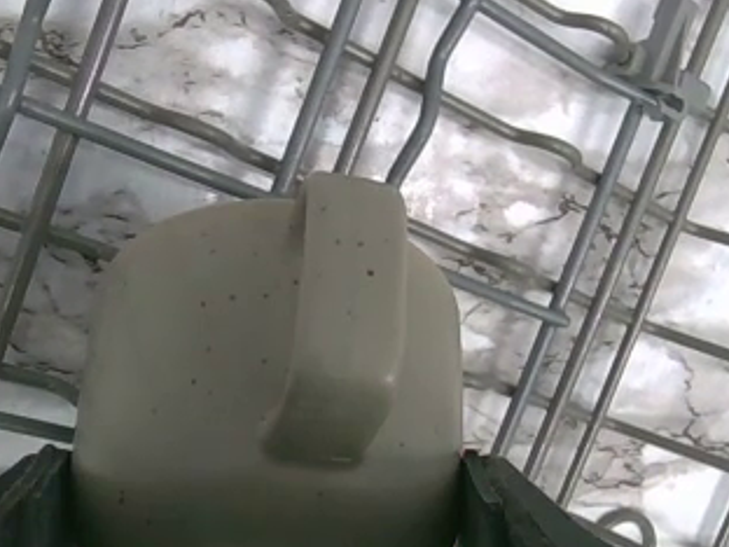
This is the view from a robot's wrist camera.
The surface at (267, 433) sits 11.5 centimeters from the camera.
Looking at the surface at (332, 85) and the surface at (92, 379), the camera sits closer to the surface at (92, 379).
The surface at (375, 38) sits 20.9 centimeters from the camera.
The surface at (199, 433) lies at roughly 11.8 centimeters from the camera.
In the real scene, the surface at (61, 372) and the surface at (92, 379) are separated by 6.5 centimeters, point to point.
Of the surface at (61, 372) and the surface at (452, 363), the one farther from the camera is the surface at (61, 372).
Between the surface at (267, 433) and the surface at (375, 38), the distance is 12.0 centimeters.
